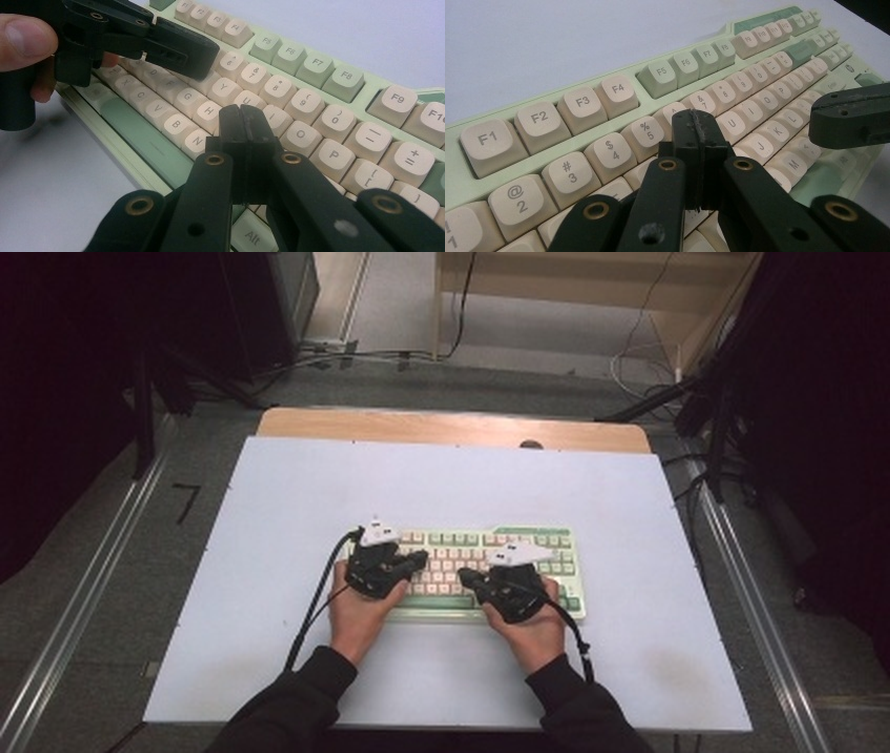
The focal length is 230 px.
* **distant one of the keyboard at pixel (576, 105), pixel (485, 58):** pixel (485, 58)
* **pixel (460, 188) z distance from camera:** 8.2 centimetres
* **larger camera distance pixel (582, 45) or pixel (658, 123):** pixel (582, 45)
